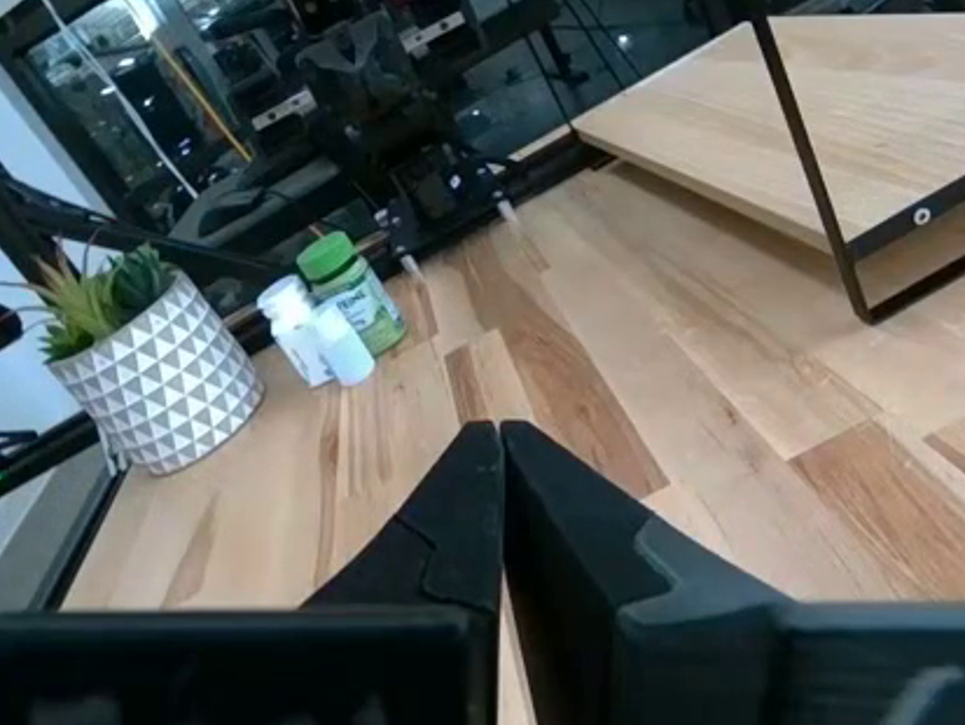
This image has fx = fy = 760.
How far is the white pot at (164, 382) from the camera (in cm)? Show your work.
Actual size ≈ 12.7 cm
Edges: (99, 430), (230, 336)
Apparent size = √((230 - 99)² + (430 - 336)²) = 161 px
Depth = focal length × actual size / apparent size = 760 × 12.7 / 161 = 60.0 cm
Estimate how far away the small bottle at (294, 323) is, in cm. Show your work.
Actual size ≈ 8.9 cm
Edges: (274, 282), (324, 383)
Apparent size = √((324 - 274)² + (383 - 282)²) = 113 px
Depth = focal length × actual size / apparent size = 760 × 8.9 / 113 = 59.9 cm
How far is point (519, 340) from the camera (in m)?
0.51
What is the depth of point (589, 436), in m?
0.38
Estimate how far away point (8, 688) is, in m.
0.04
